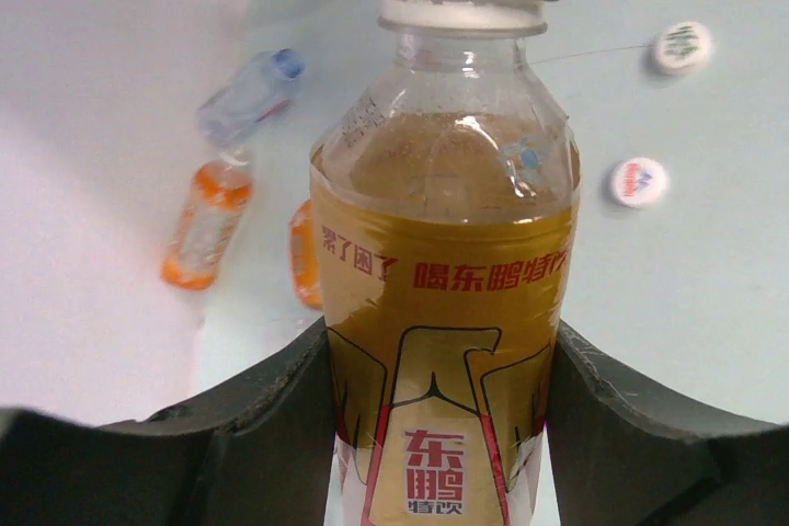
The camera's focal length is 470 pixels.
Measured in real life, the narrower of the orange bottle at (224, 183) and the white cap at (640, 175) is the white cap.
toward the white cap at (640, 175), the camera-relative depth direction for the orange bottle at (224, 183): closer
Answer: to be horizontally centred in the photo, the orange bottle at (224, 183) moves right.
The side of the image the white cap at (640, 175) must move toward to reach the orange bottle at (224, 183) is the left.
